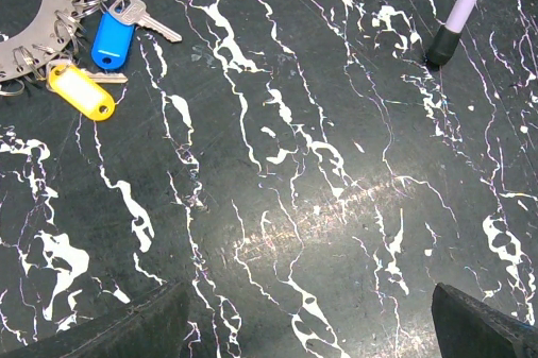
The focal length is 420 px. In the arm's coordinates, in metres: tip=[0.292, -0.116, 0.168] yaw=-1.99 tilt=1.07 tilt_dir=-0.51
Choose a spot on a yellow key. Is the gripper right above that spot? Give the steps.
Yellow key: at (71, 84)
Spot straight below the gripper: (277, 306)
Offset right in the image: about -0.147 m
Offset up in the image: about 0.150 m
Image right, in the arm's axes = (cos(yaw), sin(yaw)) = (cos(-1.99), sin(-1.99)) = (-0.407, -0.913)
Image up, in the arm's axes = (-sin(yaw), cos(yaw)) = (0.913, -0.407)
Move = offset right * image right + offset up * image up = -0.147 * (-0.407, -0.913) + 0.150 * (0.913, -0.407) = (0.197, 0.073) m
Target = tip + move = (0.292, -0.116) + (0.197, 0.073) = (0.489, -0.043) m
Distance to move = sqrt(0.197^2 + 0.073^2) = 0.210 m
Lined up (within 0.02 m)? 0.210 >= 0.02, so no
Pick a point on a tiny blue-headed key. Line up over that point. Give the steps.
Tiny blue-headed key: at (108, 50)
Spot straight below the gripper: (277, 306)
Offset right in the image: about -0.124 m
Offset up in the image: about 0.178 m
Image right, in the arm's axes = (cos(yaw), sin(yaw)) = (cos(-1.99), sin(-1.99)) = (-0.407, -0.913)
Image up, in the arm's axes = (-sin(yaw), cos(yaw)) = (0.913, -0.407)
Move = offset right * image right + offset up * image up = -0.124 * (-0.407, -0.913) + 0.178 * (0.913, -0.407) = (0.213, 0.041) m
Target = tip + move = (0.292, -0.116) + (0.213, 0.041) = (0.505, -0.075) m
Distance to move = sqrt(0.213^2 + 0.041^2) = 0.217 m
Lined up before moving (within 0.02 m)? 0.217 >= 0.02, so no
